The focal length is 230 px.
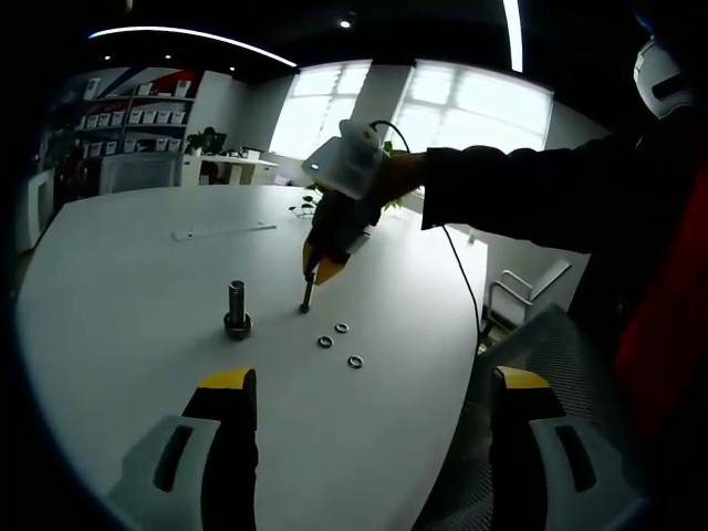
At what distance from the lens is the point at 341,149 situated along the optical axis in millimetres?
205

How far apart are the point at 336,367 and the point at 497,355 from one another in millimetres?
252

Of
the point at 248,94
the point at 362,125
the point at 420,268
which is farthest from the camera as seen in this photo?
the point at 248,94

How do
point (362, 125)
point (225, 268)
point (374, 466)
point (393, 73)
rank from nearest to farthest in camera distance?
point (374, 466) < point (362, 125) < point (225, 268) < point (393, 73)

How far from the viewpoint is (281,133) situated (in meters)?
3.354

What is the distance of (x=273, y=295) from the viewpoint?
0.341m

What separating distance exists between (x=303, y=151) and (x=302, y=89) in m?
1.259

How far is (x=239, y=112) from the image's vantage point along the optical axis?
3.507 meters

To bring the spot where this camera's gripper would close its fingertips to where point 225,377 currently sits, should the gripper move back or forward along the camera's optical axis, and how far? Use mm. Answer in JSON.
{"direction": "back", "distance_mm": 38}

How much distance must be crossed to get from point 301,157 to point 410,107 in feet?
5.982

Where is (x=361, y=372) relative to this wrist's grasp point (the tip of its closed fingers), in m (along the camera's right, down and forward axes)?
(-0.010, 0.062, 0.147)

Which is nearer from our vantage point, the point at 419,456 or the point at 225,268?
the point at 419,456

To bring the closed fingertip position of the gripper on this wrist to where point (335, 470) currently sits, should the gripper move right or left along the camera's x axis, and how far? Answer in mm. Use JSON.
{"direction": "left", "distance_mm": 29}

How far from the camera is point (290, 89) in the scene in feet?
9.921

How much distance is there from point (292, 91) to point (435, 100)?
2601 mm

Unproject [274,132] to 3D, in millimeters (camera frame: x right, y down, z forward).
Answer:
(-1617, -2457, 3378)

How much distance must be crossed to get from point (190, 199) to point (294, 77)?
157.15 inches

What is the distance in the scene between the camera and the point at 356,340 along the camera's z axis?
1.032ft

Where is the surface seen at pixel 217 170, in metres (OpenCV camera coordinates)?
(-2.068, -1.394, 2.549)

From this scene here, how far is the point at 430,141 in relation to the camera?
7.338ft

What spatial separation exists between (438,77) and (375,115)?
0.945 metres

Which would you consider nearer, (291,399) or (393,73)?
(291,399)

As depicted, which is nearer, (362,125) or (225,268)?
(362,125)

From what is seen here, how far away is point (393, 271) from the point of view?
0.596 meters

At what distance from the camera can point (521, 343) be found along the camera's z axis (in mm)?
286

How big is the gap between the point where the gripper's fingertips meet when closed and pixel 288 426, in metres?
0.121

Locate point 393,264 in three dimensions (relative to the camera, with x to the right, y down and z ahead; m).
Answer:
(0.074, -0.018, 0.644)
